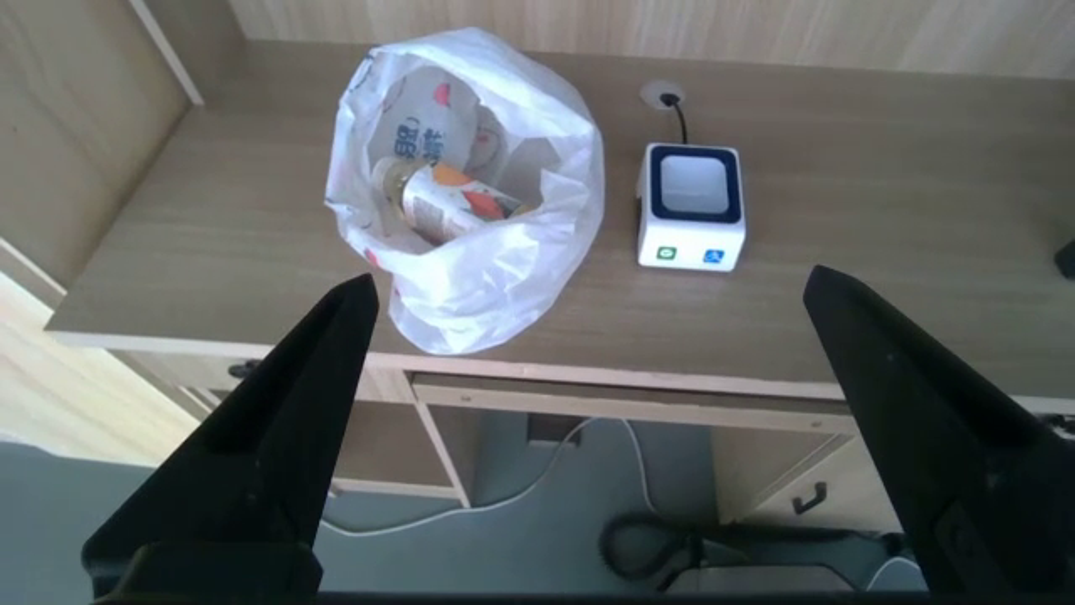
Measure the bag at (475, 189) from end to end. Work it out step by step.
Actual span ≈ 28.1 cm
Opposite edges: (388, 46), (547, 307)
Apparent span = sqrt((547 - 388)^2 + (307 - 46)^2) = 306 px
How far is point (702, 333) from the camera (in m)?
0.518
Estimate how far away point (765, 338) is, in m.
0.515
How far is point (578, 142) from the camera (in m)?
0.539
